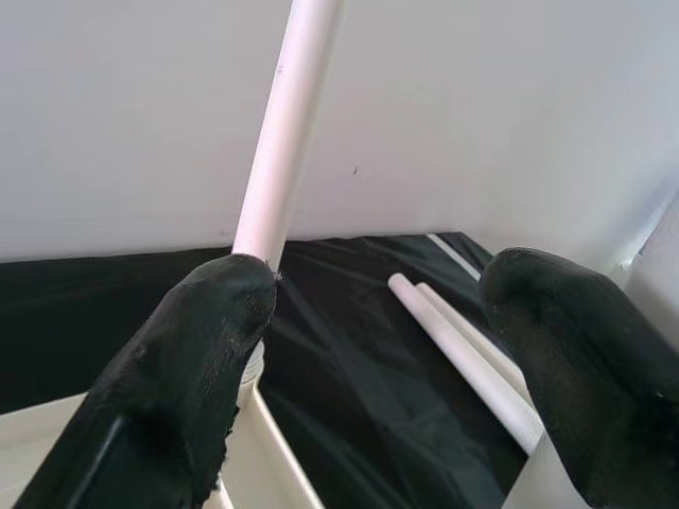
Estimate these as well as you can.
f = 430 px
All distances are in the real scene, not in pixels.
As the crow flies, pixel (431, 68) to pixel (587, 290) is 0.544 m.
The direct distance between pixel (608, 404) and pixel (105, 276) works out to 0.497 m.
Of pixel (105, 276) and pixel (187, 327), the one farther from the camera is pixel (105, 276).
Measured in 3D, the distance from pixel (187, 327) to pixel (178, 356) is 0.006 m.
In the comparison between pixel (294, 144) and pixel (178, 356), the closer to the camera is pixel (178, 356).
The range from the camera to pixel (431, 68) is 0.550 m.
